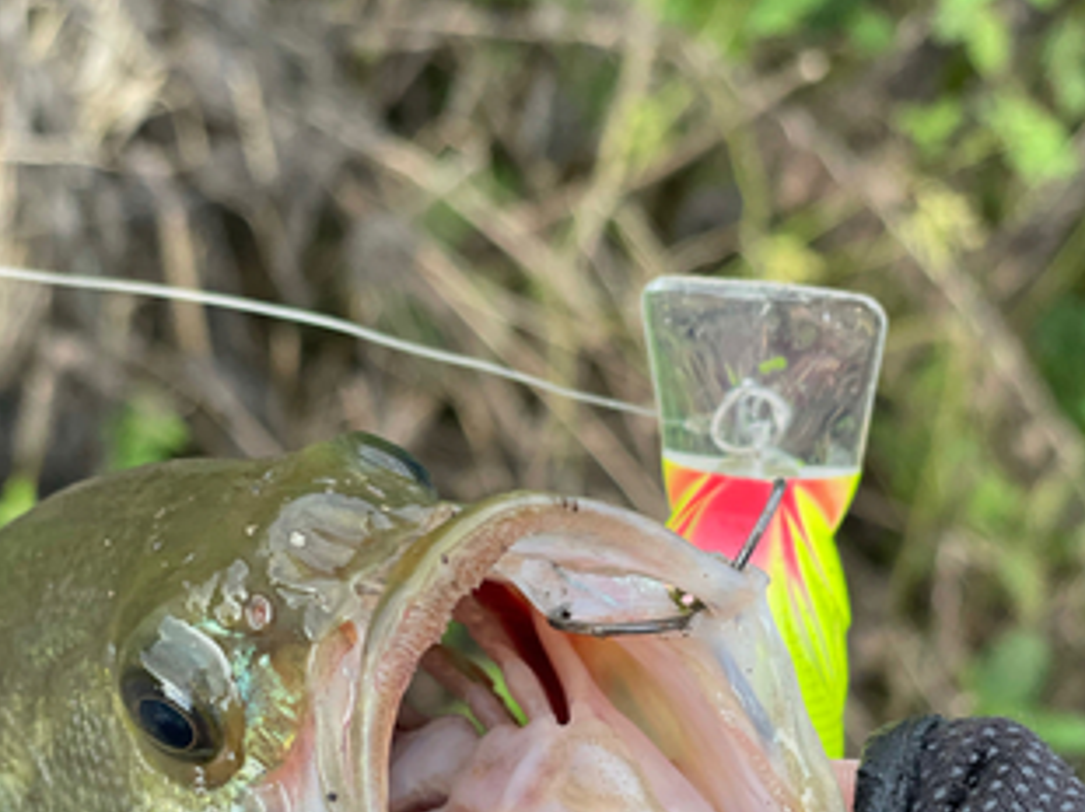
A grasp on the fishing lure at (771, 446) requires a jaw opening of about 19 millimeters.
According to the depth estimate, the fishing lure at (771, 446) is 166 millimeters from the camera.
